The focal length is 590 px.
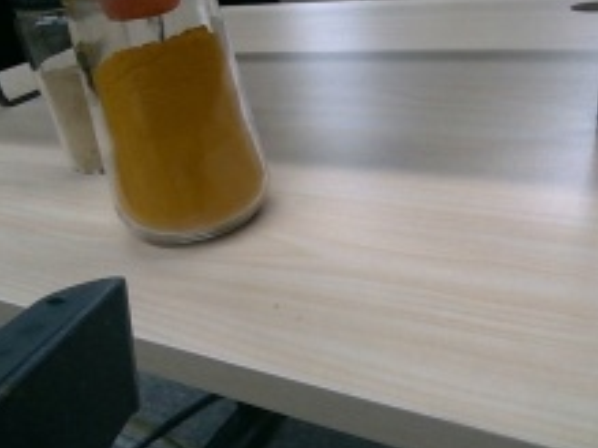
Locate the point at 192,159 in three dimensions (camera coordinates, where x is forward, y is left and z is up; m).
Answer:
(0.270, 0.046, 0.028)

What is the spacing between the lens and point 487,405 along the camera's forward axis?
17.4cm

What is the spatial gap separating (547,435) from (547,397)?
0.015 metres

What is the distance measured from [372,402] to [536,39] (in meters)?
0.449

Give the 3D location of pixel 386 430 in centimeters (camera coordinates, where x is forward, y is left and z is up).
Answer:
(18.6, -2.8, -6.7)

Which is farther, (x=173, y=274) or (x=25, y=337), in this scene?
(x=173, y=274)

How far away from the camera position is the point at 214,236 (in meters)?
0.288

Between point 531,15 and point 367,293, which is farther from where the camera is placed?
point 531,15

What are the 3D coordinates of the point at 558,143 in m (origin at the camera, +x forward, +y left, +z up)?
(0.328, -0.147, 0.046)

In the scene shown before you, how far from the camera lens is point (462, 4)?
714 millimetres

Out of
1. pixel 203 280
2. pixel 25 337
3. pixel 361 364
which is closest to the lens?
pixel 25 337

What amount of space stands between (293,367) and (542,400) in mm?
82

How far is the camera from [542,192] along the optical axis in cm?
28.3

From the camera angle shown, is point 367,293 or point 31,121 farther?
point 31,121

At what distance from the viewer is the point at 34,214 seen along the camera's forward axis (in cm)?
35.8

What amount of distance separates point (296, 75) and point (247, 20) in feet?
1.007

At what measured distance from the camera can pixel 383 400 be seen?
18.3 centimetres

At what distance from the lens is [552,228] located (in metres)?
0.254

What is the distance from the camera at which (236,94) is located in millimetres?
281

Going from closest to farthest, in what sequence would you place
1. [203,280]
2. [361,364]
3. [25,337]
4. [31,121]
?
[25,337] → [361,364] → [203,280] → [31,121]

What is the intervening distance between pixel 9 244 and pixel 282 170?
0.153 metres

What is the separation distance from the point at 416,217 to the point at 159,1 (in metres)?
0.144

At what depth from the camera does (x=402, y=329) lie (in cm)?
21.1
